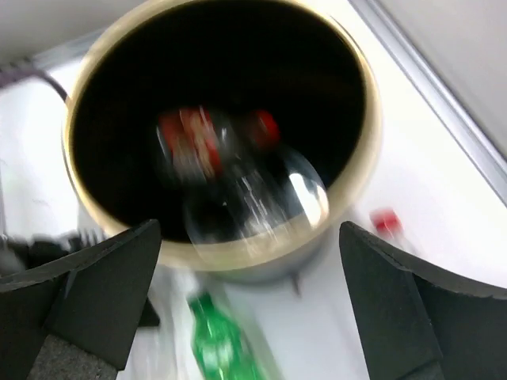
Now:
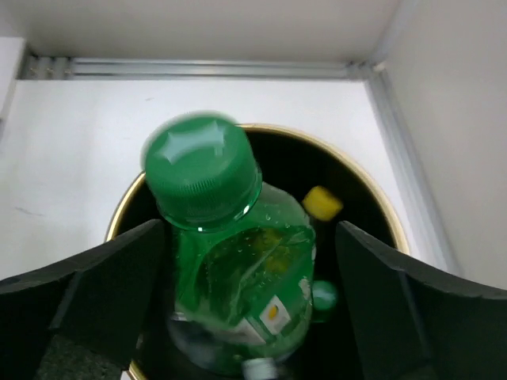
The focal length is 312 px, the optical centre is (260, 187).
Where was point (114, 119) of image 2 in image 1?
hidden
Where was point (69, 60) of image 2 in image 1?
[27, 60]
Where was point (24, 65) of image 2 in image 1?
out of view
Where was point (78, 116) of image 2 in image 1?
[53, 104]
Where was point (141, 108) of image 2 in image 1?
hidden
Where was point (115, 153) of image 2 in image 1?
hidden
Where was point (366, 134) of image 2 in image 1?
[333, 13]
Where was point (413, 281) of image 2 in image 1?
on the gripper
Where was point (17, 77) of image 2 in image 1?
out of view
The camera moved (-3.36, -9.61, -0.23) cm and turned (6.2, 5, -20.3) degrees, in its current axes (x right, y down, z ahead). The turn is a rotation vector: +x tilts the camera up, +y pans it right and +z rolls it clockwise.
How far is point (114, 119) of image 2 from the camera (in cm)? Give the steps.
In image 1: hidden, so can't triangulate
Depth ≈ 55.6 cm
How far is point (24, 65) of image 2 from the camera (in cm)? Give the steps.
In image 1: out of view, so can't triangulate
Depth ≈ 58.8 cm
